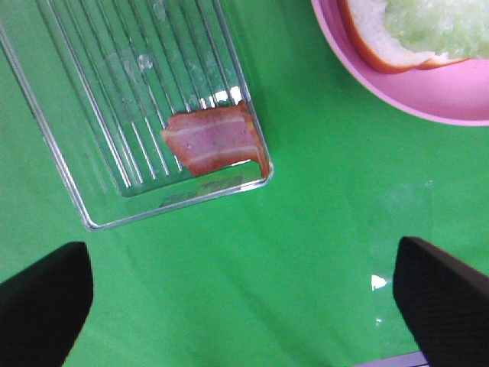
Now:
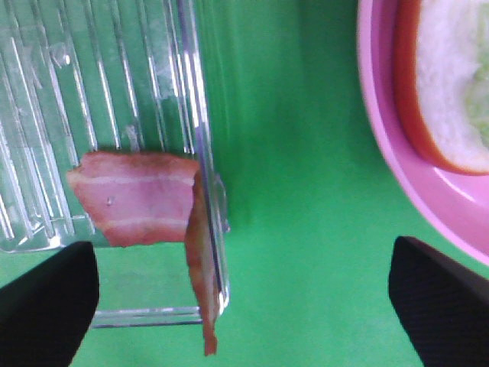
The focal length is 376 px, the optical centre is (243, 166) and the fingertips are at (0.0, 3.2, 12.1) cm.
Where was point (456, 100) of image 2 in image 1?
[380, 26]
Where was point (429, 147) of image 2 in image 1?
[374, 59]
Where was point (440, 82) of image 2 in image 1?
[367, 18]
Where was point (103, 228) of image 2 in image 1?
[187, 165]
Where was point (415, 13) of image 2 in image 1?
out of view
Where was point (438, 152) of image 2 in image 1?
[379, 60]
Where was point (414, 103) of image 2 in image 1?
[356, 34]
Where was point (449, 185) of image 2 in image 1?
[398, 84]
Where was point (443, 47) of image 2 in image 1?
out of view
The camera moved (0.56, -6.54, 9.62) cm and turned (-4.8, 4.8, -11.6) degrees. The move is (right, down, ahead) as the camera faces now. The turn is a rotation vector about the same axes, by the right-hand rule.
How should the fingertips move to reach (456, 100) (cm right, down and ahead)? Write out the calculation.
In image 1: (380, 26)
Lens distortion: small
Without the rotation = (380, 26) rotated by (4.8, -4.8, 11.6) degrees = (377, 22)
Shift in x = 377 - 456 = -79 px
Pixels from centre = 377 - 243 = 134 px
Depth = (focal length * move right - pixels from centre * move ahead) / shift = (376 * 0.56 - 134 * 9.62) / (-79) = (210.56 - 1289.08) / (-79) = -1078.52 / (-79) = 13.7 cm
Right of the camera = (x - centre x) * depth / focal length = (456 - 243) * 13.7 / 376 = 7.8 cm
Down from the camera = (y - centre y) * depth / focal length = (100 - 166) * 13.7 / 376 = -2.4 cm
From the fingertips = (right, down, depth) - fingertips = (7.8, -2.4, 13.7) - (0.0, 3.2, 12.1) = (7.8, -5.6, 1.6) cm
If I closed now, would that point be between the fingertips? no
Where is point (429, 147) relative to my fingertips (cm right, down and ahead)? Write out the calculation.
In image 1: (374, 59)
Lens distortion: small
Without the rotation = (374, 59) rotated by (4.8, -4.8, 11.6) degrees = (364, 53)
Shift in y = 53 - 147 = -94 px
Pixels from centre = 53 - 166 = -113 px
Depth = (focal length * move down - pixels from centre * move ahead) / shift = (376 * (-6.54) - (-113) * 9.62) / (-94) = (-2459.04 - (-1087.06)) / (-94) = -1371.98 / (-94) = 14.6 cm
Right of the camera = (x - centre x) * depth / focal length = (429 - 243) * 14.6 / 376 = 7.2 cm
Down from the camera = (y - centre y) * depth / focal length = (147 - 166) * 14.6 / 376 = -0.7 cm
From the fingertips = (right, down, depth) - fingertips = (7.2, -0.7, 14.6) - (0.0, 3.2, 12.1) = (7.2, -3.9, 2.5) cm
If I closed now, would that point be between the fingertips? no
